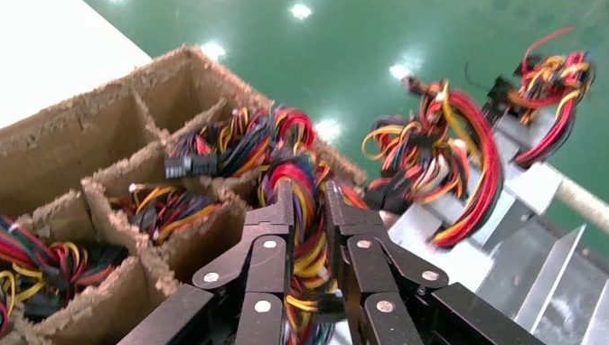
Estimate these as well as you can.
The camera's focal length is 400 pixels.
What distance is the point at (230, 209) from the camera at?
around 14.0 inches
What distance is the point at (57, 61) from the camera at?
around 30.9 inches
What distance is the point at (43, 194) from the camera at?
around 15.3 inches
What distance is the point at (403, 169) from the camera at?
around 15.2 inches
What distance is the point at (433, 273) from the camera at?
around 4.2 inches
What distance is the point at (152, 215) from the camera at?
around 13.1 inches
